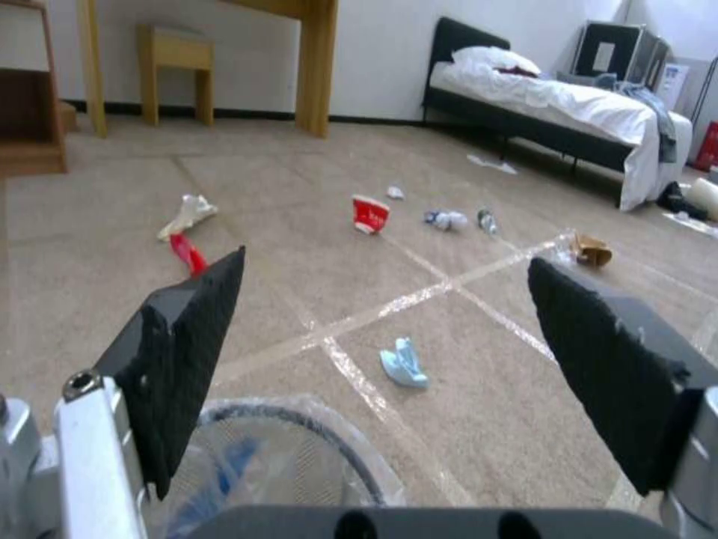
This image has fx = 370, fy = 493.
1. What is the depth value of the liner near [284, 457]?
About 1.2 ft
2. Compare the spot at pixel [69, 188] with the spot at pixel [275, 72]: which one is closer to the camera?
The spot at pixel [69, 188]
3. Let me know the depth of the spot at pixel [657, 287].
About 5.2 ft
4. Roughly how much farther back than the spot at pixel [653, 236] is the spot at pixel [683, 160]?
About 3.6 ft
5. Camera-to-spot at pixel [313, 103] range?
About 8.6 ft
6. What's the depth to the spot at pixel [304, 218]?
About 4.8 ft
